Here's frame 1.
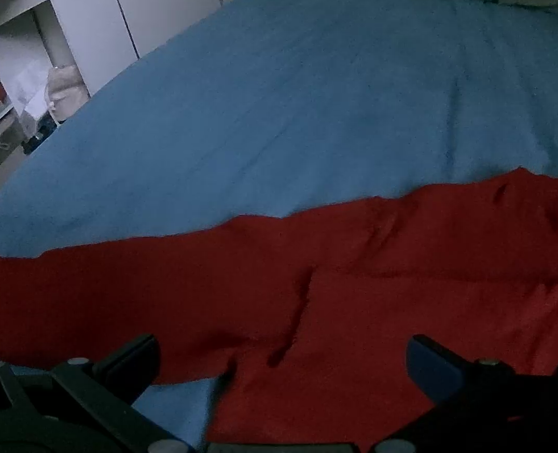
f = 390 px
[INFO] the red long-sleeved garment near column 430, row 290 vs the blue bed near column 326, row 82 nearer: The red long-sleeved garment
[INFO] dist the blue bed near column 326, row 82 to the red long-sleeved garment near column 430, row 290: 34.1 centimeters
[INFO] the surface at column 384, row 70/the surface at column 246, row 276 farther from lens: The surface at column 384, row 70
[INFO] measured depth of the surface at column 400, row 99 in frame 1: 42.1 centimeters
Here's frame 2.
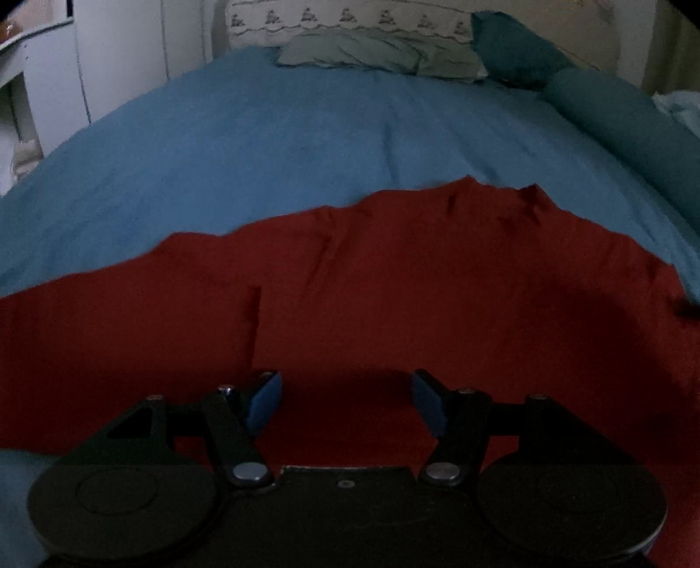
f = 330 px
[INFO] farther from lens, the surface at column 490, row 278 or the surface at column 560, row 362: The surface at column 490, row 278
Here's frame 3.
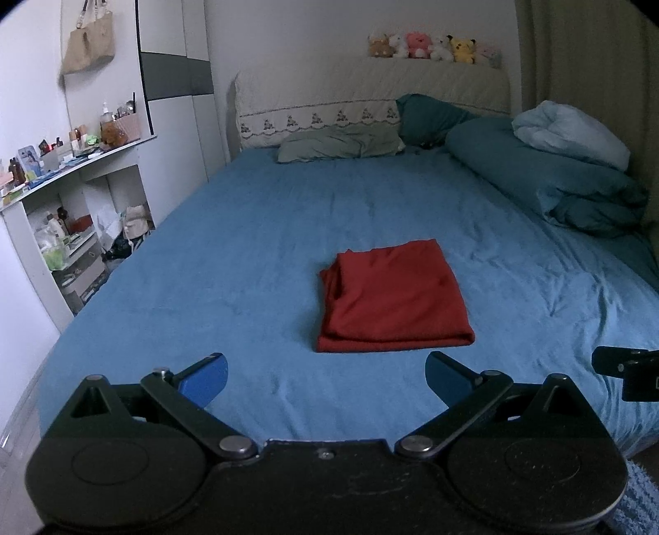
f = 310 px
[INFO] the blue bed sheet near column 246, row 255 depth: 64.6 centimeters
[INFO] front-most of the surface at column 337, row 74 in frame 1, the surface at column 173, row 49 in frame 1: The surface at column 337, row 74 in frame 1
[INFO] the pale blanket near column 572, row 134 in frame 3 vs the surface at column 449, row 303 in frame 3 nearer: The surface at column 449, row 303 in frame 3
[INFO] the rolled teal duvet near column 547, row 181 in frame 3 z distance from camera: 67.7 centimeters
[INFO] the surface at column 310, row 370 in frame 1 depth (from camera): 19.8 centimeters
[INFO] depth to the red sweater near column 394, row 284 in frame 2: 19.9 centimeters
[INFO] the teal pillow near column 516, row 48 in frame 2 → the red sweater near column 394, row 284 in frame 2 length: 110.7 centimeters
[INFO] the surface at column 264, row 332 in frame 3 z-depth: 44.0 centimeters
